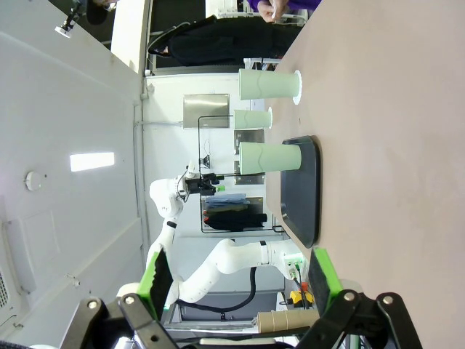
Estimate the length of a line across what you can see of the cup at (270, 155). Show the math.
Real size: about 6.9 cm
Edges: (270, 144), (270, 171)
Size in pixels = 171 - 144 = 27 px
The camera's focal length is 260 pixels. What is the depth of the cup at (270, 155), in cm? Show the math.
Depth = focal length * real size / size in pixels = 260 * 6.9 / 27 = 66.4 cm
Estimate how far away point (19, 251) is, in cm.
142.2
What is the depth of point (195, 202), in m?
4.439
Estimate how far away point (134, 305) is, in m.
0.087
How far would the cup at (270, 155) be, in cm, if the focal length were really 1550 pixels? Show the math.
Depth = focal length * real size / size in pixels = 1550 * 6.9 / 27 = 396.1 cm
